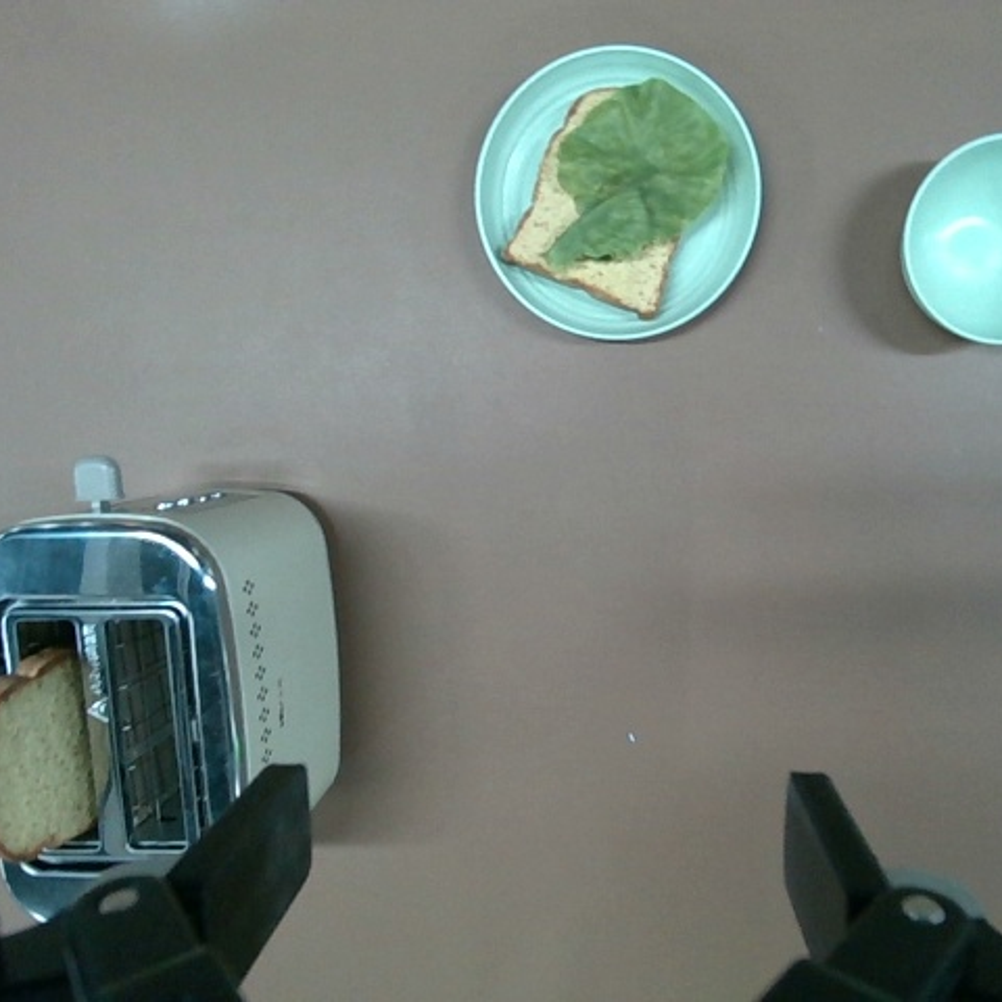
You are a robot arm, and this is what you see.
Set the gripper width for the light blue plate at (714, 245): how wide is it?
Approx. 19.9 cm

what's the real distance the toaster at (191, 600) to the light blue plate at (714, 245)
Approx. 41.1 cm

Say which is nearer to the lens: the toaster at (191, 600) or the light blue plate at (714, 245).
The toaster

